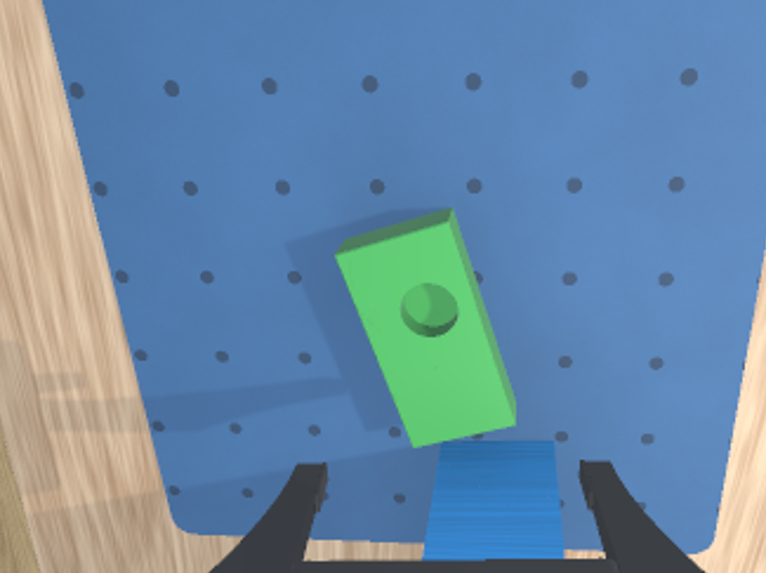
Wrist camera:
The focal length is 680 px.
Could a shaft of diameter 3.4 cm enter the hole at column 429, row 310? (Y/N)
N
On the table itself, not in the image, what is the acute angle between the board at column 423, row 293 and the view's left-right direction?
70 degrees
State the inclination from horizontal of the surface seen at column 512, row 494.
90 degrees
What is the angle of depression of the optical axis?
66 degrees
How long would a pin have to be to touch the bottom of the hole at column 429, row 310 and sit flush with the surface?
0.9 cm
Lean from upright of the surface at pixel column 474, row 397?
90 degrees
